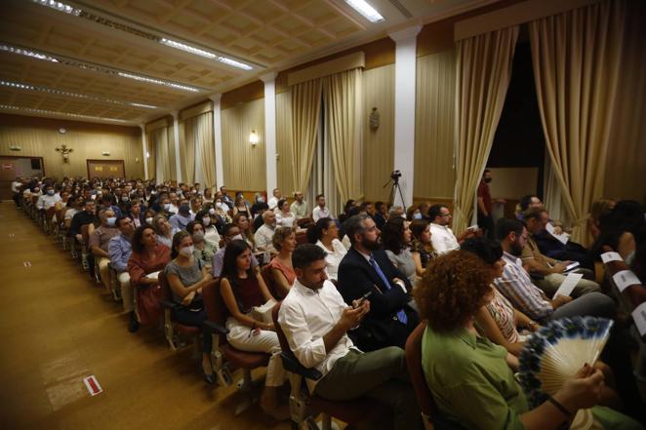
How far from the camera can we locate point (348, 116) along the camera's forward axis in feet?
23.1

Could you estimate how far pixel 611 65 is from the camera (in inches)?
168

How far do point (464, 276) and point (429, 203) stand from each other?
5157 mm

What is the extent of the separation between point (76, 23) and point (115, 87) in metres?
4.79

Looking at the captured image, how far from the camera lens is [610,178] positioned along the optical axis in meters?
4.47

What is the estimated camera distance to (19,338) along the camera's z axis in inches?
125

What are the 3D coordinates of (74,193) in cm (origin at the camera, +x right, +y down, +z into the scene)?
(-677, -59, 845)

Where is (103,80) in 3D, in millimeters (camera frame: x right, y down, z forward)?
(-6572, -4040, 9297)

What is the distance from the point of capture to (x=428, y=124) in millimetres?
6016

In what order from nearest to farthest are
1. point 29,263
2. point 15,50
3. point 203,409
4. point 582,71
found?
1. point 203,409
2. point 582,71
3. point 29,263
4. point 15,50

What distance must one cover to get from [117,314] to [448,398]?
3979 millimetres

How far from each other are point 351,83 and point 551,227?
4.84 meters

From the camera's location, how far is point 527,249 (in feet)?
10.7

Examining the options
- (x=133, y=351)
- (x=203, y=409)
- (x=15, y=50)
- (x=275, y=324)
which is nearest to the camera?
(x=275, y=324)

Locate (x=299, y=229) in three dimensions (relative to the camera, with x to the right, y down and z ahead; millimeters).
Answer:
(-418, 256, 5418)

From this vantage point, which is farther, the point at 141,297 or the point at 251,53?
the point at 251,53

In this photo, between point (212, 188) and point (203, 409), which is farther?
point (212, 188)

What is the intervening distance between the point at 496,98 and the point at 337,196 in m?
4.01

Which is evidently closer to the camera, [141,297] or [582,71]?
[141,297]

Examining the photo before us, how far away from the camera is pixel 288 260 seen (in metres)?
2.97

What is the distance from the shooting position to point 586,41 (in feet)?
14.3

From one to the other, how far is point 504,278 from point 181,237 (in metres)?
2.73

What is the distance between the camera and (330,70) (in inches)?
286
